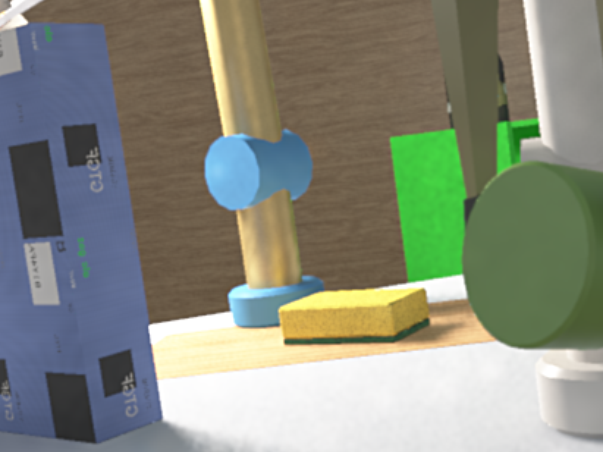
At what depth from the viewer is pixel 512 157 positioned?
1.93m

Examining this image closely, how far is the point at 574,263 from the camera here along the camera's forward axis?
0.679 feet

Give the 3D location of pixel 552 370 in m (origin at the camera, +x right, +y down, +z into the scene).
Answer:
(0.128, 0.074, 0.505)

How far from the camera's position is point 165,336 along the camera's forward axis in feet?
3.25

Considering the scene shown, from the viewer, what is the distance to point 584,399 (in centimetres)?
48.8

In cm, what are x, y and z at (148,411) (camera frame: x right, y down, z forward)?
(-9.8, 12.0, 65.6)

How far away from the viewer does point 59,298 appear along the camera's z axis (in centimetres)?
62.9

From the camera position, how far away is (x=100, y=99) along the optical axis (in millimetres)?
641

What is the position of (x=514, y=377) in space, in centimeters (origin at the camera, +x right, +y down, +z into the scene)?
(13.6, 9.8, 63.5)

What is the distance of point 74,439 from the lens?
0.64 metres

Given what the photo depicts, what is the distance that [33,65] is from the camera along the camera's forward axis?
0.61 meters

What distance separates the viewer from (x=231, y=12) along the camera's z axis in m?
0.95
